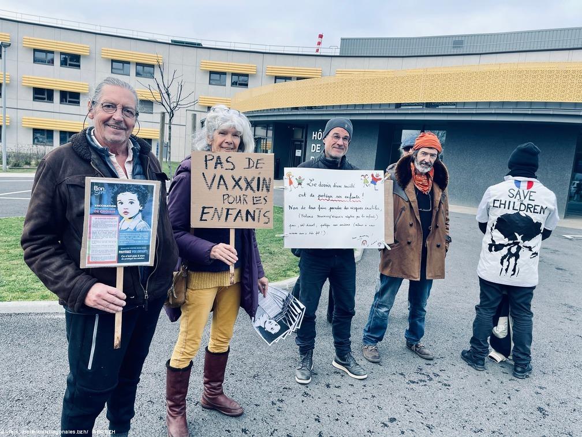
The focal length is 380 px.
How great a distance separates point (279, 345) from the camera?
12.9ft

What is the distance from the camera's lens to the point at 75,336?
6.40 ft

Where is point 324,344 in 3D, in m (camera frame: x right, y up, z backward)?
(0.36, -1.33, -4.02)

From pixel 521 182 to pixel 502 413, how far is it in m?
2.06

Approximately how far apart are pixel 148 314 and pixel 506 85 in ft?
53.8

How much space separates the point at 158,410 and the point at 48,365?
1171mm

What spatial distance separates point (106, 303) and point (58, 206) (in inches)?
20.2

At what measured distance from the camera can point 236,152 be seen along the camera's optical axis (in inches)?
102

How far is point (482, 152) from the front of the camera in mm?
16906

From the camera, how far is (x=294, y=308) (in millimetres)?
3195

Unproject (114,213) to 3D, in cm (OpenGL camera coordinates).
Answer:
(-88, 3, -190)

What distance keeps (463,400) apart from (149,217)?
9.47 ft

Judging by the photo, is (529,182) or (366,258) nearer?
(529,182)

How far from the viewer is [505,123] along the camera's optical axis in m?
16.0

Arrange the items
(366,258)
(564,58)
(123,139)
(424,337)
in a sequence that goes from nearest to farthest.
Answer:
(123,139) → (424,337) → (366,258) → (564,58)

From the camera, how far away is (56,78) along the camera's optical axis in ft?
108

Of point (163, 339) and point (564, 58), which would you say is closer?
point (163, 339)

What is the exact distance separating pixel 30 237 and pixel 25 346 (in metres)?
2.34

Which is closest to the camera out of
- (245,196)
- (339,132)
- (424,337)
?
(245,196)

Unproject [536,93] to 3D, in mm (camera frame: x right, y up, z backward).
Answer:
(9046, 4613, -14047)

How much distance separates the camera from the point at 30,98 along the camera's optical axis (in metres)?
33.0

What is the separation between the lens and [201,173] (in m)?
2.52

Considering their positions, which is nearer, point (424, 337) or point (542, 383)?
point (542, 383)
